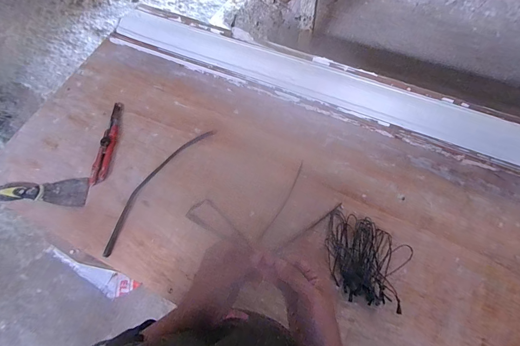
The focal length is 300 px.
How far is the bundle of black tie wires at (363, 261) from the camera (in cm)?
52.4
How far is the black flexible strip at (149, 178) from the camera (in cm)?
61.0
